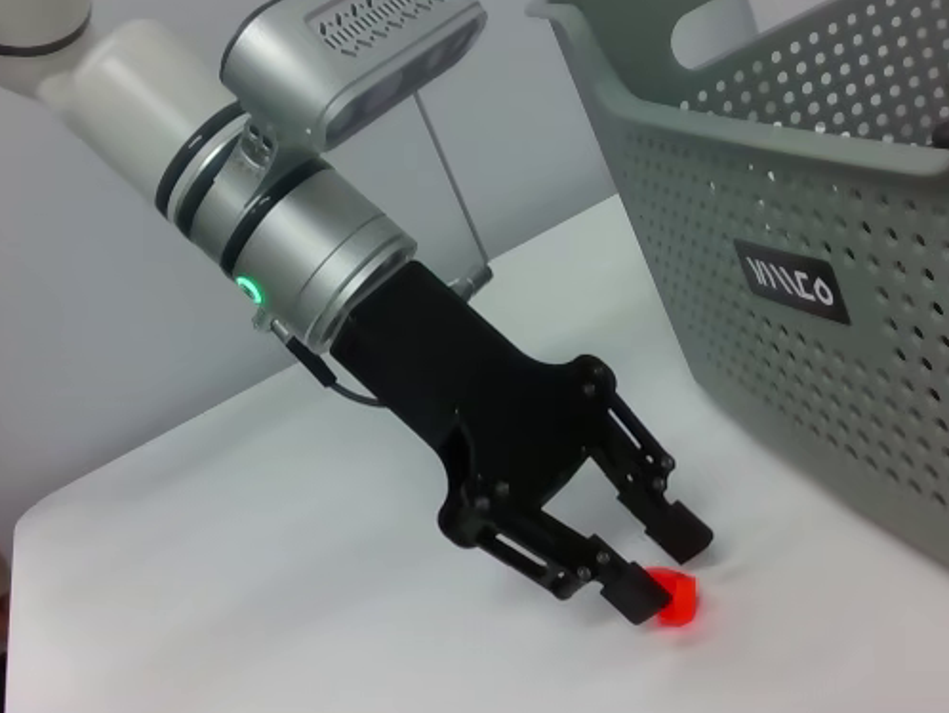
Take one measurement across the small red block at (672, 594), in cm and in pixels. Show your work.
Real size: about 1.9 cm
Edges: (672, 570), (672, 626)
Size in the image = 626 - 570 = 56 px
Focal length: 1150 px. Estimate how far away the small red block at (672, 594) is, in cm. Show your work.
Distance = focal length * real size / size in the image = 1150 * 1.9 / 56 = 39.0 cm
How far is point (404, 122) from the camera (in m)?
0.816
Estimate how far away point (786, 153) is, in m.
0.328
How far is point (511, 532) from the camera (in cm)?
40.0
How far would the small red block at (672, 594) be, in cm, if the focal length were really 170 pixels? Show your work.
Distance = focal length * real size / size in the image = 170 * 1.9 / 56 = 5.8 cm
